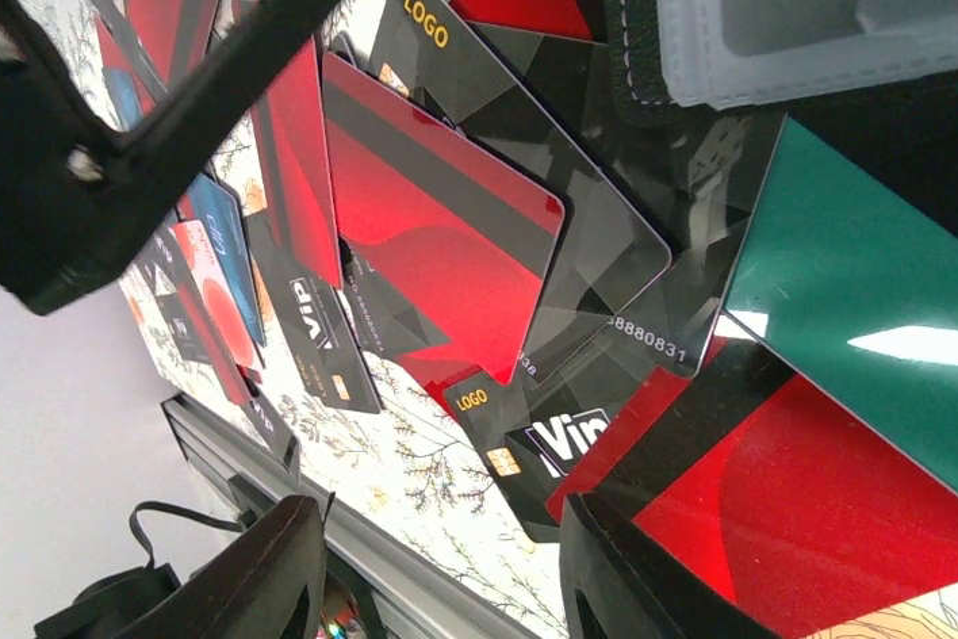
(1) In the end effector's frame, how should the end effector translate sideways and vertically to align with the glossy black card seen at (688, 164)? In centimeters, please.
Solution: It's 3.8 centimeters to the right and 5.4 centimeters up.
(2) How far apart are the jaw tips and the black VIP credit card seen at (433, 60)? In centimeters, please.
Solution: 9.6 centimeters, roughly.
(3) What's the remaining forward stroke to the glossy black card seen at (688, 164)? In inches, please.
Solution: About 1.0 inches, forward only.
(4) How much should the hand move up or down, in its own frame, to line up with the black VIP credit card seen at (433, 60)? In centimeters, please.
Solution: Go 6.8 centimeters up.
